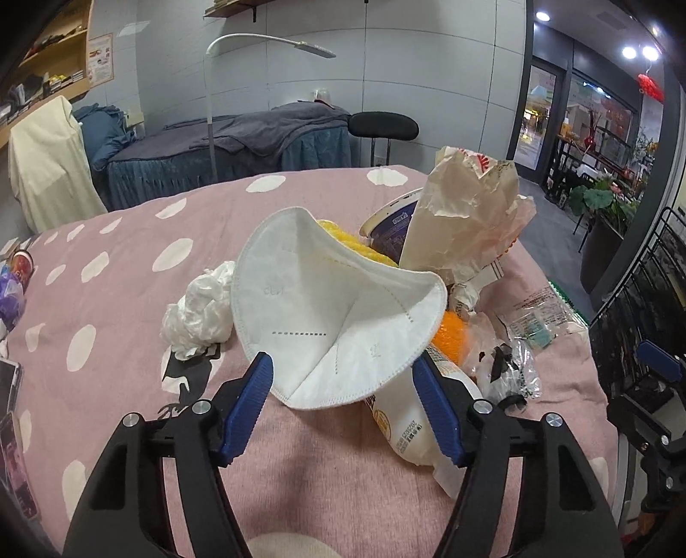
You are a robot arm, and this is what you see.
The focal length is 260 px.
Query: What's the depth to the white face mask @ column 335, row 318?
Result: The camera is 17.1 centimetres from the white face mask @ column 335, row 318.
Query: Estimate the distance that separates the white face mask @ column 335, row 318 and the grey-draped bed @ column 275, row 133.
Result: About 75.1 centimetres.
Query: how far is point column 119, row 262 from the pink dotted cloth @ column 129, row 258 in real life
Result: Looks like 2.2 centimetres.
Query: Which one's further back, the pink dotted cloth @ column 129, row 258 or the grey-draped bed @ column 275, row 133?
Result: Looks like the grey-draped bed.
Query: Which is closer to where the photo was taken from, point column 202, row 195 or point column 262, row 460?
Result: Looks like point column 262, row 460.
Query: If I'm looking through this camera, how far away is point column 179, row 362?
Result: About 17.6 centimetres from the camera.
